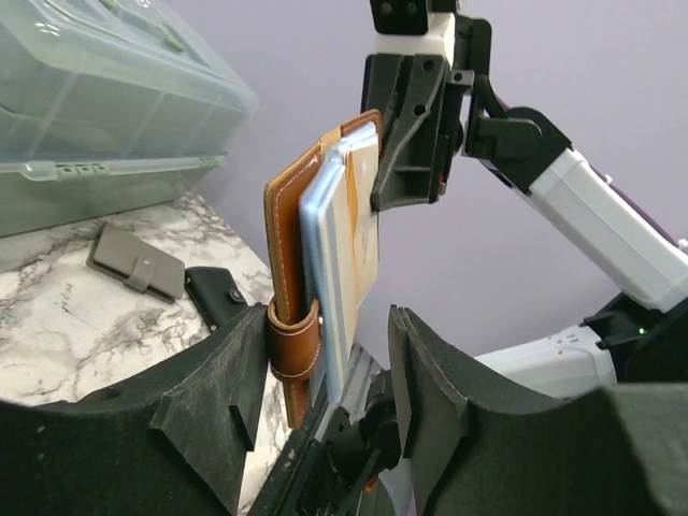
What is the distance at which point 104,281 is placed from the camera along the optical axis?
0.445 metres

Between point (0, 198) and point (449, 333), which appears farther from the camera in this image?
point (449, 333)

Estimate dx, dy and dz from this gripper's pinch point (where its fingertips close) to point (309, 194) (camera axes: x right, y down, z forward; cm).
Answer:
(-0.6, -4.1, -1.2)

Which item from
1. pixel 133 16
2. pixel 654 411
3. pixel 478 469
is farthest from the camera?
pixel 133 16

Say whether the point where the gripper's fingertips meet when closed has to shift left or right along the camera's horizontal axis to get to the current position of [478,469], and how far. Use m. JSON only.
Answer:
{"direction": "right", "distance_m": 0.025}

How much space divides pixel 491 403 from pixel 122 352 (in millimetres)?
414

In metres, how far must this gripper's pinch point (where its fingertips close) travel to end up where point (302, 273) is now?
0.019

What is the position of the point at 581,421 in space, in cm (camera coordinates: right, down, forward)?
(2.1, 1.4, 3.8)

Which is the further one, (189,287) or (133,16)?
(189,287)

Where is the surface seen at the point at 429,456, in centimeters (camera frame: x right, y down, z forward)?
(1.8, 4.2, 9.0)

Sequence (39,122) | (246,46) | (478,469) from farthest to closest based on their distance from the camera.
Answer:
1. (246,46)
2. (39,122)
3. (478,469)

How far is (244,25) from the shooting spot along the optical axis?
2.383ft

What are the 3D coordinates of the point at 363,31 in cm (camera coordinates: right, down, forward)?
(2.7, -38.2, 69.0)

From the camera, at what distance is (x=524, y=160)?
358 millimetres

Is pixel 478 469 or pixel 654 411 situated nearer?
pixel 654 411

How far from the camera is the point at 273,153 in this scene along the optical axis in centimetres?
76.5

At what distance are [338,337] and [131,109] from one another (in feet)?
1.090

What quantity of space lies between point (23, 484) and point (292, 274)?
0.096 m

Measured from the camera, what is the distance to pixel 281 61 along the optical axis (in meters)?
0.728

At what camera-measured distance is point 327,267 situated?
0.143 metres

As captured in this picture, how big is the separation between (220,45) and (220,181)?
23.7cm

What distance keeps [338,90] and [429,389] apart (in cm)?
70.8

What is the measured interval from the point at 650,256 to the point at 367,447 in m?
0.341

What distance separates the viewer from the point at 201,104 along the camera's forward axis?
479 millimetres

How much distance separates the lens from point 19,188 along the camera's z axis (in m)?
0.328

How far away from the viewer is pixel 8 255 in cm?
37.9

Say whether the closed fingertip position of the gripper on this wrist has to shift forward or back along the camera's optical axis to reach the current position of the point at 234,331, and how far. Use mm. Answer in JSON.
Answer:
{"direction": "back", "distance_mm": 34}
